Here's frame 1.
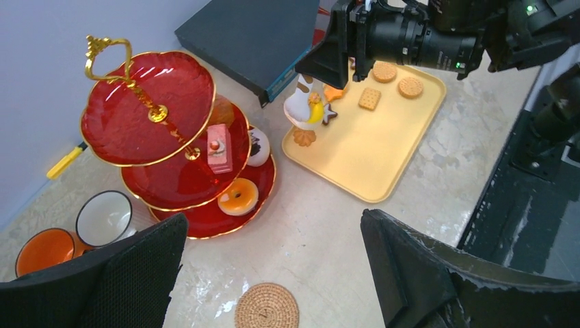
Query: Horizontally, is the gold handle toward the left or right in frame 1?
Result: Left.
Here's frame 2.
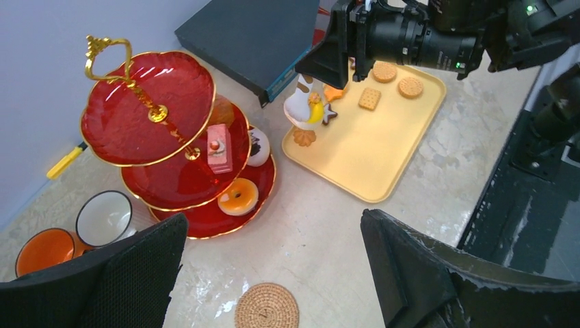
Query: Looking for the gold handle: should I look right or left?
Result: Left.
